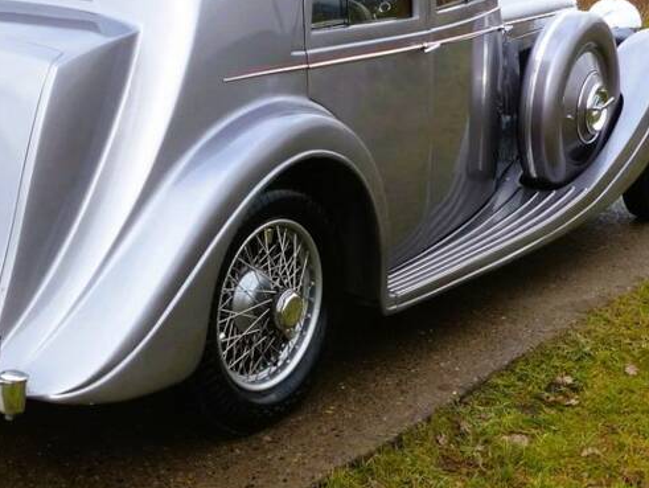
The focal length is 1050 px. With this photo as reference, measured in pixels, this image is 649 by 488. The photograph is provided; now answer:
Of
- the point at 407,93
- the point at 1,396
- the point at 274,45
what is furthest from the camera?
the point at 407,93

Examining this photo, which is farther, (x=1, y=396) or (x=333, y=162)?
(x=333, y=162)

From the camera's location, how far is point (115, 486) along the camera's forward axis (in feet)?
10.4

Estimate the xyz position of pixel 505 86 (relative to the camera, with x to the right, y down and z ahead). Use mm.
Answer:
(803, -704, 4751)

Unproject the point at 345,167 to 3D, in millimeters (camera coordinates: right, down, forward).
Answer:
(69, -255, 3499)

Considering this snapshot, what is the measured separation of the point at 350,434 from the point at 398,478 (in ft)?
0.97

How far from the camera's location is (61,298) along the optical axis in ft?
9.25

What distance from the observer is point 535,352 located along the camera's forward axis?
4.26m

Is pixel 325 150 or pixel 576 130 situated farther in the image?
pixel 576 130

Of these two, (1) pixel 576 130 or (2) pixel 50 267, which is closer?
(2) pixel 50 267

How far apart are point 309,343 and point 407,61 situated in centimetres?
112

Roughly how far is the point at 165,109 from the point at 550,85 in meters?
2.26

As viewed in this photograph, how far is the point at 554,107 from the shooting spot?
470 centimetres

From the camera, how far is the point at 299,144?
325 centimetres

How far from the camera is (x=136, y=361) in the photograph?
2.80m

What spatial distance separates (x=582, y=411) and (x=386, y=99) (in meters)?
1.28

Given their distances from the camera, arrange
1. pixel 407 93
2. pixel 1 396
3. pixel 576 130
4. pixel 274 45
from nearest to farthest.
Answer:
pixel 1 396, pixel 274 45, pixel 407 93, pixel 576 130

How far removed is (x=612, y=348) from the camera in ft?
14.2

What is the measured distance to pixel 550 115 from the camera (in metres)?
4.69

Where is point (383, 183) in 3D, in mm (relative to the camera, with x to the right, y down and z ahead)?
(215, -224, 3877)

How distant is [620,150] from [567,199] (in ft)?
1.55

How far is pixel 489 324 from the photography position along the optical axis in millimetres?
4527

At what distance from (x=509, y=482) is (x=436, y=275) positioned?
93 centimetres
